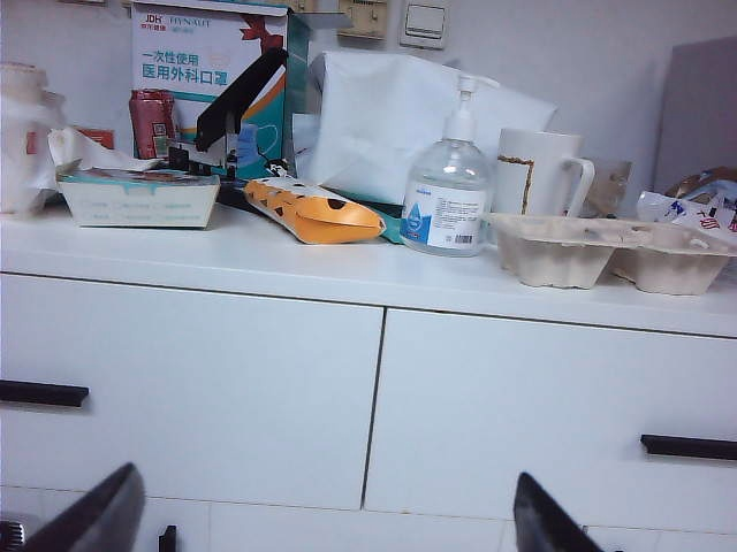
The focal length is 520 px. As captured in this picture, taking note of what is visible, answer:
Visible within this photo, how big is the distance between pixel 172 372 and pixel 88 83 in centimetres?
76.3

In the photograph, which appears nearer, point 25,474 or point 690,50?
point 25,474

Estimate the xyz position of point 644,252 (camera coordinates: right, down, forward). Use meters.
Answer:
(0.225, -0.018, 0.440)

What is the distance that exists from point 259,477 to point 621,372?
0.31 meters

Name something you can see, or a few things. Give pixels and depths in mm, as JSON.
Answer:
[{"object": "egg tray", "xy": [605, 247], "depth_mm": 423}, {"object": "sanitiser bottle", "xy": [447, 194], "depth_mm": 483}, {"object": "mask box", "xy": [202, 58], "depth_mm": 789}, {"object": "mug", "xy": [539, 174], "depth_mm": 532}]

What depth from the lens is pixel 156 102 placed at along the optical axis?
0.76 m

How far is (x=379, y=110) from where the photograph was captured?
59.8 centimetres

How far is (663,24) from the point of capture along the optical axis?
0.98 meters

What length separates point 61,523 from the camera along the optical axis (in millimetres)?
76

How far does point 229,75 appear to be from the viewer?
0.80 metres

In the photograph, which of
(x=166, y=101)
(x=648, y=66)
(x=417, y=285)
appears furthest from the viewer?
(x=648, y=66)

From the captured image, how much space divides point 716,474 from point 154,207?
55.0 cm

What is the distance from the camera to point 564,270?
16.97 inches

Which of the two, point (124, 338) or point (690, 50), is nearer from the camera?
point (124, 338)

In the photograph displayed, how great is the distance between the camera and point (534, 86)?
3.298ft

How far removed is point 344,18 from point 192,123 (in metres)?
0.31

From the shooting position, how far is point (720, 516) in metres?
0.47

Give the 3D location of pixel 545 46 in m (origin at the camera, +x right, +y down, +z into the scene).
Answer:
(0.319, -0.427, 0.985)
